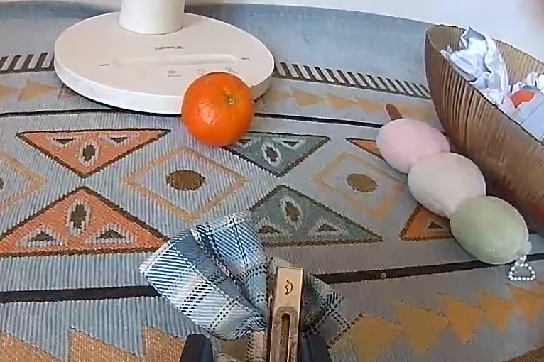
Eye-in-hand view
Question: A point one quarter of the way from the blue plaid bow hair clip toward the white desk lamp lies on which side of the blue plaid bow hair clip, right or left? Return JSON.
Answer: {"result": "left"}

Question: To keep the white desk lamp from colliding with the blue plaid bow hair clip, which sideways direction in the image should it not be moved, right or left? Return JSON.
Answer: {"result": "right"}

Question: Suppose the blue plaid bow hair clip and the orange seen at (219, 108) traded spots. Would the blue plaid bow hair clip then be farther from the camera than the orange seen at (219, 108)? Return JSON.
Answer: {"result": "yes"}

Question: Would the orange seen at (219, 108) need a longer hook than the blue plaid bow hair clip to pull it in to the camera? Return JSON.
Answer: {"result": "yes"}

